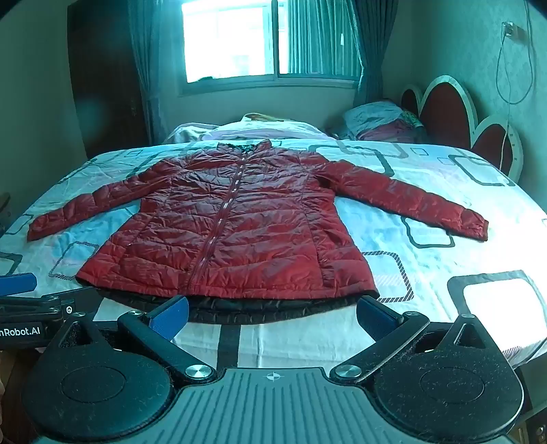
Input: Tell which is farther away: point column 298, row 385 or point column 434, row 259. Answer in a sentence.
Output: Looking at point column 298, row 385 and point column 434, row 259, the one further back is point column 434, row 259.
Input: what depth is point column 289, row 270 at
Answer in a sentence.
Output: Relative to the camera, point column 289, row 270 sits at a depth of 33.6 cm.
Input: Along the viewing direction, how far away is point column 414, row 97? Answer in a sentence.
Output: Looking through the camera, point column 414, row 97 is about 154.3 cm away.
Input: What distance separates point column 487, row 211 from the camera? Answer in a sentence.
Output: Looking through the camera, point column 487, row 211 is about 48.1 cm away.
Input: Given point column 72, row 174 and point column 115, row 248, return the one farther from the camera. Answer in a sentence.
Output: Between point column 72, row 174 and point column 115, row 248, the greater distance from the camera belongs to point column 72, row 174.
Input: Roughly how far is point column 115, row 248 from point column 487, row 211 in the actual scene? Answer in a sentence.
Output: Going straight from point column 115, row 248 to point column 487, row 211 covers 83.1 cm.
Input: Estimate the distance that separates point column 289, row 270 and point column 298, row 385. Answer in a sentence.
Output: Between point column 289, row 270 and point column 298, row 385, the distance is 28.3 cm.
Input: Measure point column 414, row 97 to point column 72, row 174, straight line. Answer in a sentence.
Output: The vector from point column 414, row 97 to point column 72, row 174 has a length of 217.2 cm.
